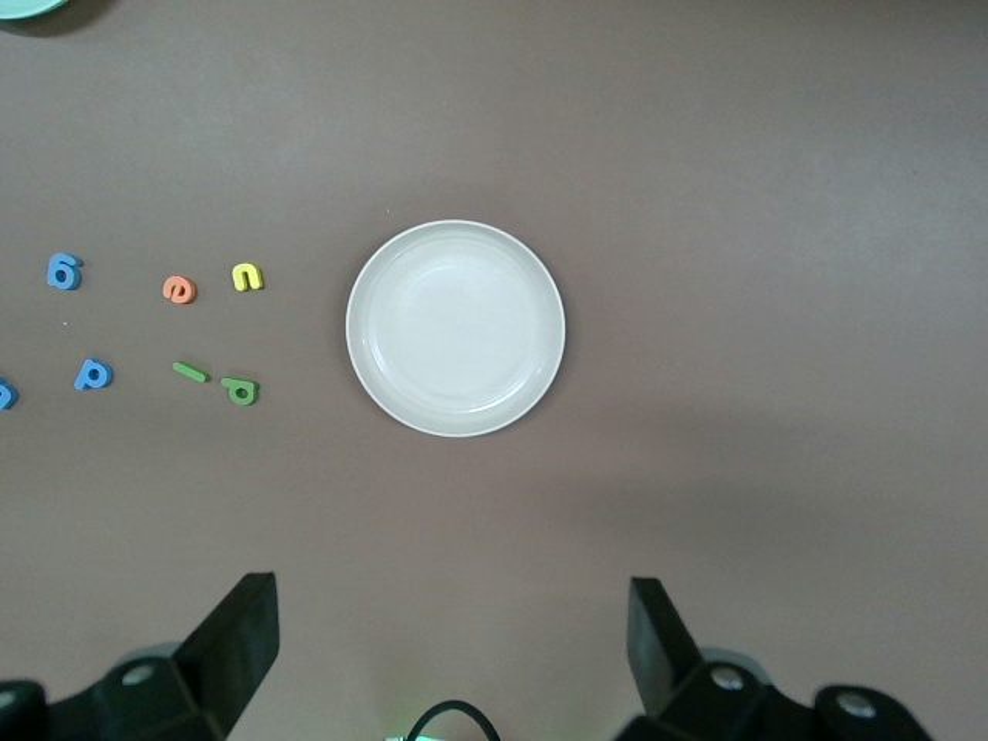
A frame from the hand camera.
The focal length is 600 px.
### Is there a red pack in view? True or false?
False

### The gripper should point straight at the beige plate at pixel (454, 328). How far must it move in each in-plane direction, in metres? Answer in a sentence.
That's 0.026 m left and 0.055 m up.

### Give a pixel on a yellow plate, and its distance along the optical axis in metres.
This image doesn't seem to have a yellow plate in it.

